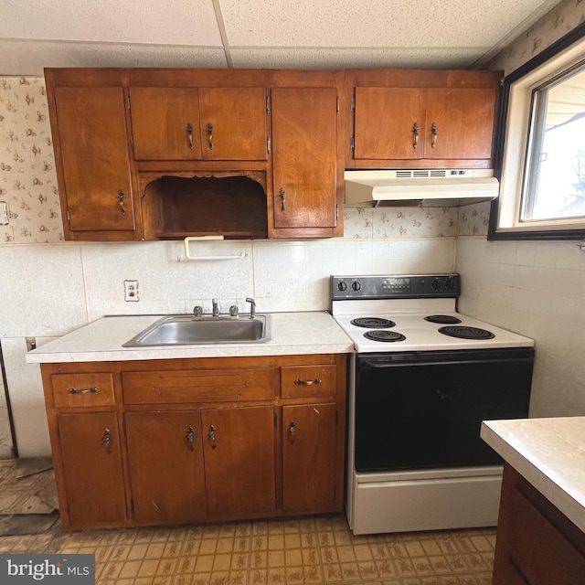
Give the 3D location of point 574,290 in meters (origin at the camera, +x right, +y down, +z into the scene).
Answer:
(1.08, -0.01, 1.18)

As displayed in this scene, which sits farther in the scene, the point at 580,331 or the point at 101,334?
the point at 101,334

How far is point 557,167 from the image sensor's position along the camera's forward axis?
1372 millimetres

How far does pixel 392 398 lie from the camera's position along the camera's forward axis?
1.36 meters

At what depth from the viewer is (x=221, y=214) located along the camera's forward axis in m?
1.87

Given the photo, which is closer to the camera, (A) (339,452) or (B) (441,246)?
(A) (339,452)

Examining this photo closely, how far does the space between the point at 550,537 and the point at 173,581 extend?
1.39 metres

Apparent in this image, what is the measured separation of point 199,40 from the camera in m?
1.38

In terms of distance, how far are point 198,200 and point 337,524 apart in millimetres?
1903

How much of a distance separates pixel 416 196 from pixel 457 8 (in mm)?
701

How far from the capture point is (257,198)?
1.87 metres

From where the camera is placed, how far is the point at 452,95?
5.02ft

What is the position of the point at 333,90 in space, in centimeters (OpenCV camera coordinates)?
(20, -98, 150)

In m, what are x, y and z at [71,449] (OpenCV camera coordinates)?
(-1.00, 0.71, 1.39)

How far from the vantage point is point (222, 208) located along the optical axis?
1863mm

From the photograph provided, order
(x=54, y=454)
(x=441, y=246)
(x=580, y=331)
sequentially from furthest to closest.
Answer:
(x=441, y=246), (x=54, y=454), (x=580, y=331)

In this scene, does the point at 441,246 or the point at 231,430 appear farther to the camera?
the point at 441,246

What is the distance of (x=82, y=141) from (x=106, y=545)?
1.91 m

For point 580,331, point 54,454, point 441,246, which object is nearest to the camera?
point 580,331

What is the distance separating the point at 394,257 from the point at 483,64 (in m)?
1.10

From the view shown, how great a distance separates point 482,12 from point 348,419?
5.91ft

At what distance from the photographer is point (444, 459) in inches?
55.7

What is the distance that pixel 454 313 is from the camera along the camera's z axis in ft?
6.39
